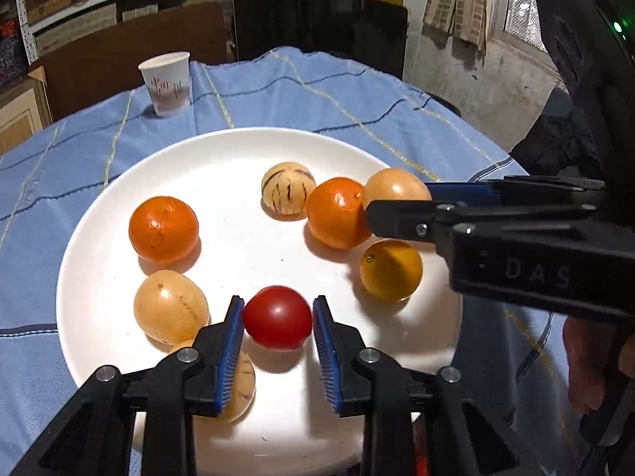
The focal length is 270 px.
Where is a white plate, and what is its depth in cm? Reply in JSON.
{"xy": [211, 158], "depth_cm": 22.5}
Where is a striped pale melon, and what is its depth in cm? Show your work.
Position in the image: (288, 191)
Edges: (278, 215), (296, 162)
Apparent size = sqrt((296 - 278)^2 + (215 - 162)^2) = 56 px
Real size: about 4.0 cm
Depth = focal length * real size / apparent size = 270 * 4.0 / 56 = 19.3 cm
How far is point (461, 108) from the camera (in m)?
1.125
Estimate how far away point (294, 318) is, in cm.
10.8
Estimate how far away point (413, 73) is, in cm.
131.3
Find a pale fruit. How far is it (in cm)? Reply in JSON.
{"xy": [171, 307], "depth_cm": 12.0}
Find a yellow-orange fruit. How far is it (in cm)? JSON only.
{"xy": [390, 270], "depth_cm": 13.6}
